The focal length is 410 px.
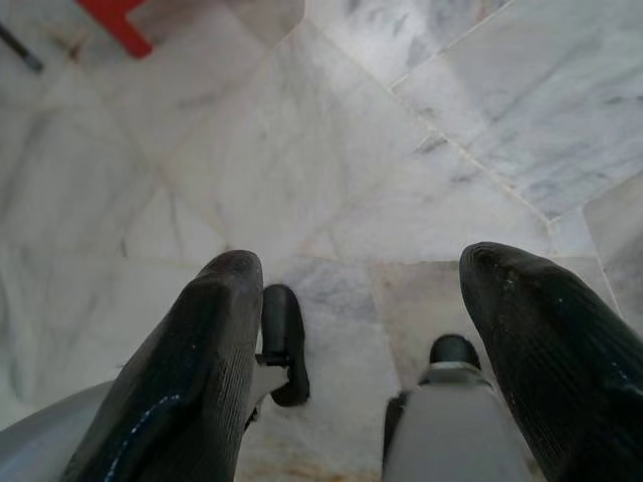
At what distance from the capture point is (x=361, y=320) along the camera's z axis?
65.1cm

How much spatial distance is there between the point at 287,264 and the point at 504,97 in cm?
43.4

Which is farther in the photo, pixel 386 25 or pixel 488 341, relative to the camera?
pixel 386 25

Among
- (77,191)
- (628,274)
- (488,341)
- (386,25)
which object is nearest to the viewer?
(488,341)

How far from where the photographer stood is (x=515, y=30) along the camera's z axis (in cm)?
62.5

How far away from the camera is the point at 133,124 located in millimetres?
844

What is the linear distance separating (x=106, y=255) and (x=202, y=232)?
0.24m

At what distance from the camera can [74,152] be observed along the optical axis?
0.88 meters

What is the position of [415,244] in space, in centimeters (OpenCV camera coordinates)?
(14.6, 0.7, 63.7)

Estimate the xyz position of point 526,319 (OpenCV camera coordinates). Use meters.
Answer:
(0.035, 0.014, 0.070)

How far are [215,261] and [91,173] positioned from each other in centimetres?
90.8

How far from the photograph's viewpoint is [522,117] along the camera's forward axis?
24.08 inches

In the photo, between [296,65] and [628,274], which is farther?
[296,65]

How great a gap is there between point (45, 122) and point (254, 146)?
53.5 centimetres

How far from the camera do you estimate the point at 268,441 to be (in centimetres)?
67.2

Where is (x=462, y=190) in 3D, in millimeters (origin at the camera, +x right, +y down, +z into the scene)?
(217, -77, 625)

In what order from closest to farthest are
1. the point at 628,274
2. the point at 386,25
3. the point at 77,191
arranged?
1. the point at 628,274
2. the point at 386,25
3. the point at 77,191

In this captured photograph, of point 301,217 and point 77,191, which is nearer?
point 301,217

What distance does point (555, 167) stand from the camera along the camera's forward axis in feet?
1.95

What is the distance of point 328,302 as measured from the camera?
668 mm

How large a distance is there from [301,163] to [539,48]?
40.8cm

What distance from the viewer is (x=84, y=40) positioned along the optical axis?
0.90m

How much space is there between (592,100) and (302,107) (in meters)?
0.45
